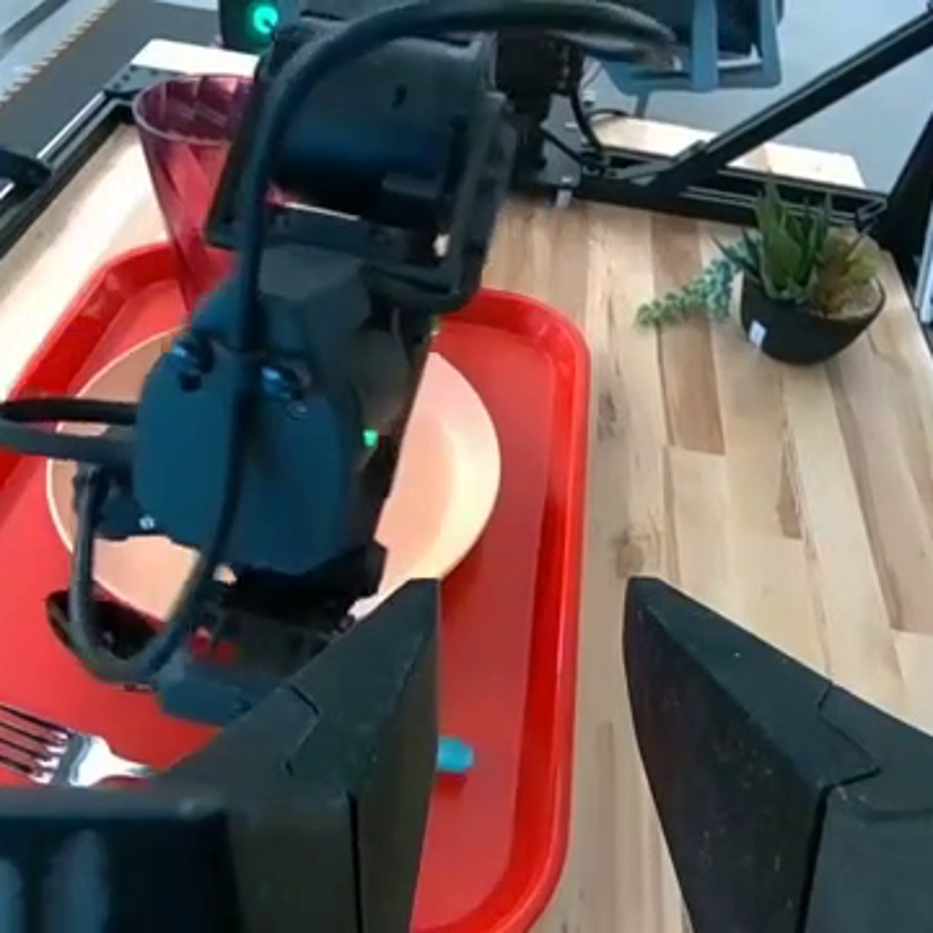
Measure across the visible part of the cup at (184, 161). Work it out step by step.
Actual size ≈ 10.6 cm
Opposite edges: (174, 249), (195, 77)
Size in pixels = √((195 - 174)² + (249 - 77)²) = 173 px
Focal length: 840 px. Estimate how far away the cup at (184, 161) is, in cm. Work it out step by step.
Distance from the camera = focal length × actual size / size in pixels = 840 × 10.6 / 173 = 51.5 cm
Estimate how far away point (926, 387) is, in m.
0.639
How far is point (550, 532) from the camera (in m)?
0.498
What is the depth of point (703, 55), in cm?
173.9
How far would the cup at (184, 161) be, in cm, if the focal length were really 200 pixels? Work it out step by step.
Distance from the camera = focal length × actual size / size in pixels = 200 × 10.6 / 173 = 12.3 cm
